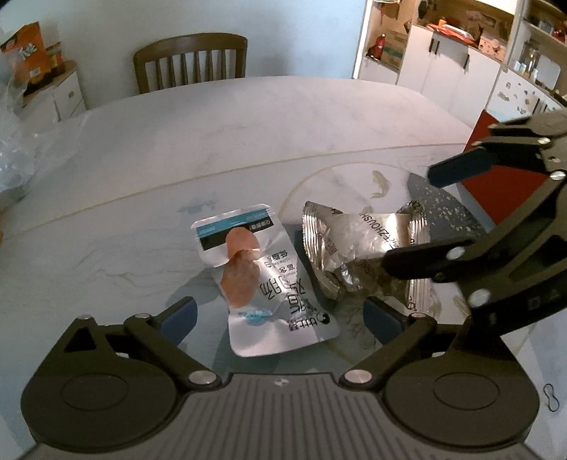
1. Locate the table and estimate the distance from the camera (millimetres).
(248,120), 332 mm
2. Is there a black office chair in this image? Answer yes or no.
No.
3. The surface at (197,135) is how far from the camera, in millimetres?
298
